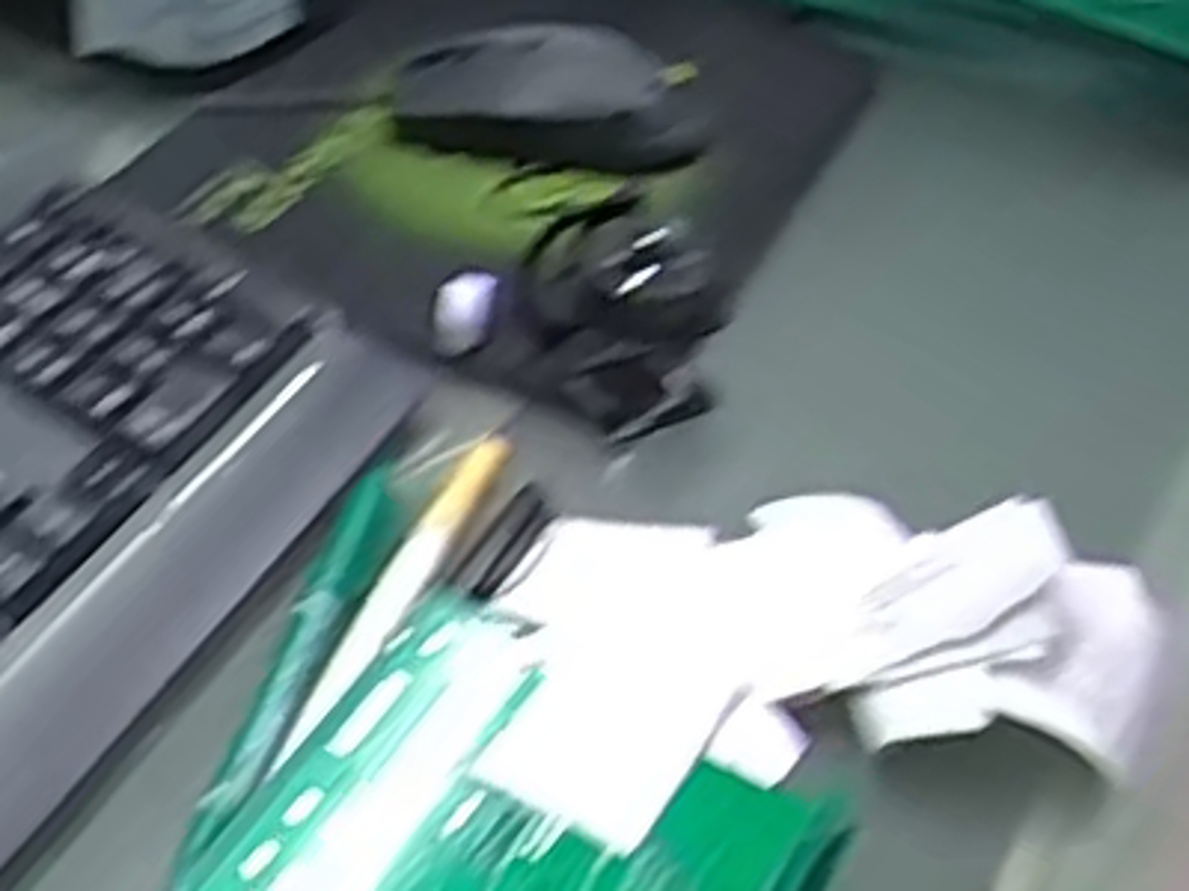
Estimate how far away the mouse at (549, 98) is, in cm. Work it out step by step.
Edges: (391, 79), (708, 110)
True size ≈ 11.4 cm
Size in pixels = √((708 - 391)² + (110 - 79)²) = 319 px
Focal length ≈ 1720 px
Distance = focal length × true size / size in pixels = 1720 × 11.4 / 319 = 61.5 cm
